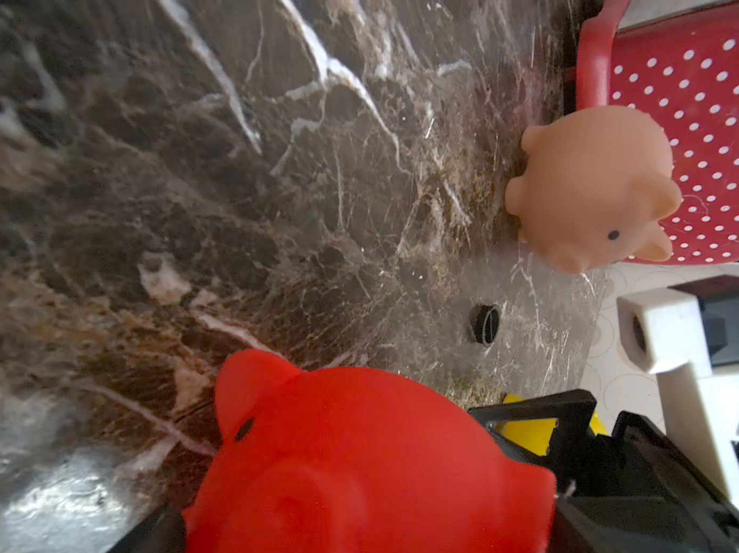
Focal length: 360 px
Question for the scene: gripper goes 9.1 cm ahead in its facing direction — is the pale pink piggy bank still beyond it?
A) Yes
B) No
A
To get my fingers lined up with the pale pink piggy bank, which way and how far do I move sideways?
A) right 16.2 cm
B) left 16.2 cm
A
